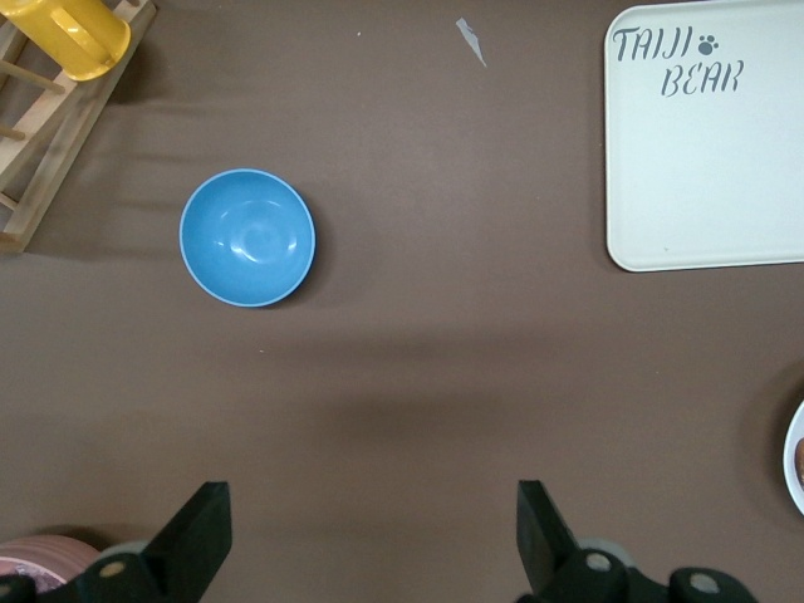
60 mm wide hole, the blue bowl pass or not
no
